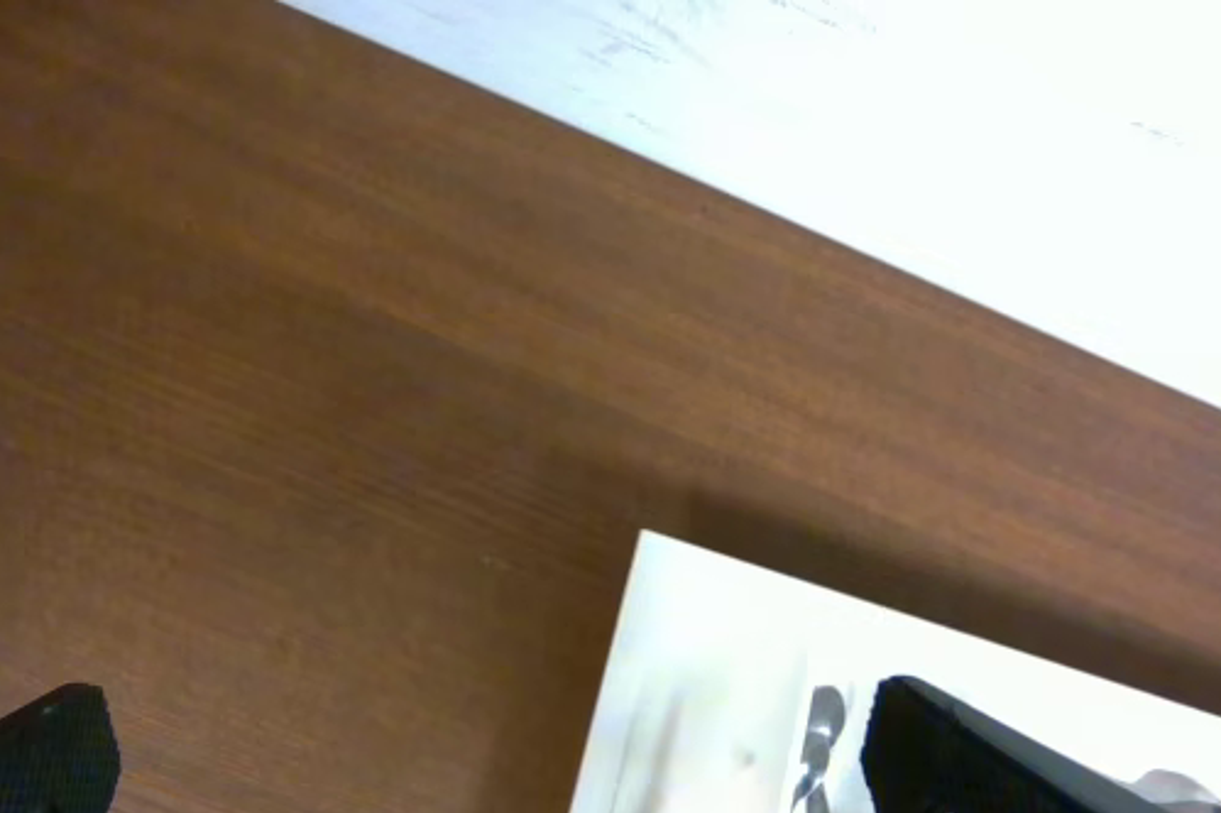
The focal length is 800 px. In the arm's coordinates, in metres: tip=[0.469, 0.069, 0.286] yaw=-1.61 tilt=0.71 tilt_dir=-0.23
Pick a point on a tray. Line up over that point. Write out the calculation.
Tray: pixel (693, 686)
Going straight down, the gripper lands at: (397, 657)
Offset right in the picture ≈ 0.149 m
Offset up in the picture ≈ -0.014 m
Picture right, in the arm's axes = (cos(yaw), sin(yaw)) = (cos(-1.61), sin(-1.61)) = (-0.039, -0.999)
Picture up, in the arm's axes = (-sin(yaw), cos(yaw)) = (0.999, -0.039)
Move = offset right × picture right + offset up × picture up = 0.149 × (-0.039, -0.999) + (-0.014) × (0.999, -0.039) = (-0.020, -0.148) m
Goal = tip + move = (0.469, 0.069) + (-0.020, -0.148) = (0.449, -0.079) m
Distance to move = √((-0.020)² + (-0.148)²) = 0.149 m
Lined up before moving (within 0.02 m)? 0.149 ≥ 0.02, so no
